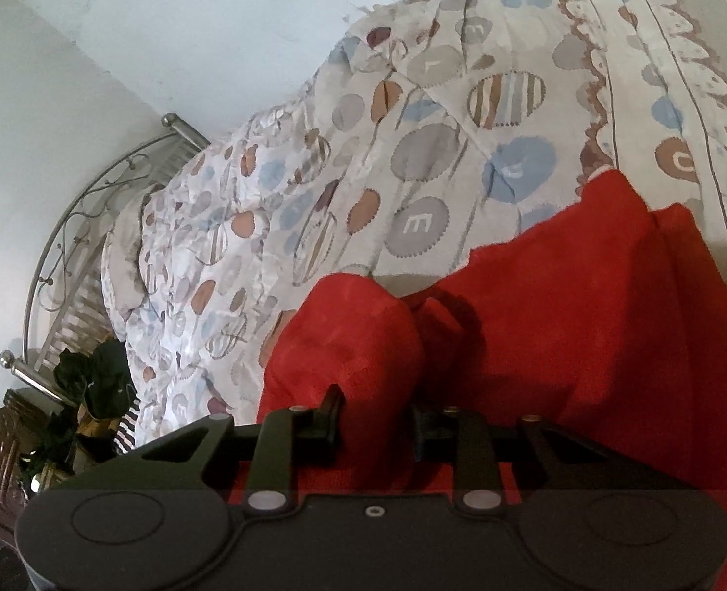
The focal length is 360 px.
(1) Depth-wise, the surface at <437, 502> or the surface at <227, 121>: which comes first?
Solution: surface at <437, 502>
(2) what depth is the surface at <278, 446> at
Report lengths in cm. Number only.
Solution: 7.3
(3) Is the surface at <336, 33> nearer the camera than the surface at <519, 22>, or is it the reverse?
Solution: surface at <519, 22>
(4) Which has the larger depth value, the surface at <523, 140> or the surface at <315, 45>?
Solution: surface at <315, 45>
